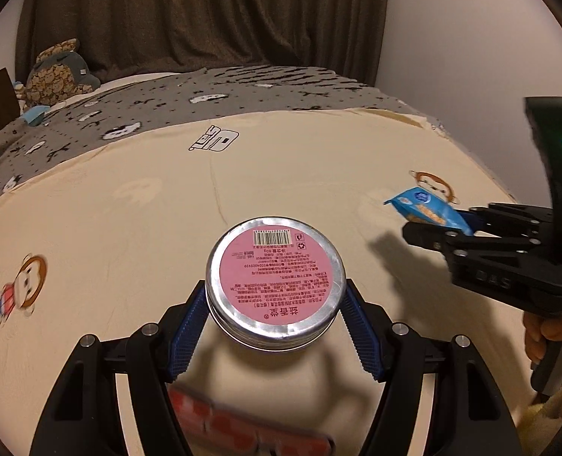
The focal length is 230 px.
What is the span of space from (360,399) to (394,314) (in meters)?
0.076

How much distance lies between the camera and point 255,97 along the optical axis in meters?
0.491

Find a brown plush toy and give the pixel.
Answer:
[55,74]

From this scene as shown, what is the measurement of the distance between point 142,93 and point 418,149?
0.820 meters

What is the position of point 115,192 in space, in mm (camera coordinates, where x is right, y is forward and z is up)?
(-214, 243, 46)

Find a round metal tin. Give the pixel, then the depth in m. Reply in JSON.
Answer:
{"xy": [275, 279], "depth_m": 0.101}

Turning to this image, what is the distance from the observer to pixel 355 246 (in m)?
0.214

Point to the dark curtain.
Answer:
(200, 20)

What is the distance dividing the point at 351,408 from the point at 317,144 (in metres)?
0.342

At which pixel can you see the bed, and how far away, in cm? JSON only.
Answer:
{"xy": [350, 151], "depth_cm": 34.1}

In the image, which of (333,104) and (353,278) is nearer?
(353,278)

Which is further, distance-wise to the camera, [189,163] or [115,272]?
[189,163]

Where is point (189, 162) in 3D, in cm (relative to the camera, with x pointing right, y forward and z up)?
(-12.3, 28.7, 8.8)

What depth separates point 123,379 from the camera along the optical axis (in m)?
0.109

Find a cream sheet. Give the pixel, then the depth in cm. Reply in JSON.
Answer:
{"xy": [125, 216], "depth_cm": 21.7}

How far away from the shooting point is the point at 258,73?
2.662 ft

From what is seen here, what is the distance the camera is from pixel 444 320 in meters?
0.160

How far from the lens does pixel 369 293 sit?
180 millimetres

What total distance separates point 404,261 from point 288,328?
0.166 meters

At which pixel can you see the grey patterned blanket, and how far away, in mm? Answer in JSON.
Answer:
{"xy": [238, 90], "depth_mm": 538}

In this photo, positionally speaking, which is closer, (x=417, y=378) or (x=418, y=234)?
(x=417, y=378)

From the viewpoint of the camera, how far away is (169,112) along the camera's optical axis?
42.0 cm

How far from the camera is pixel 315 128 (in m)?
0.383
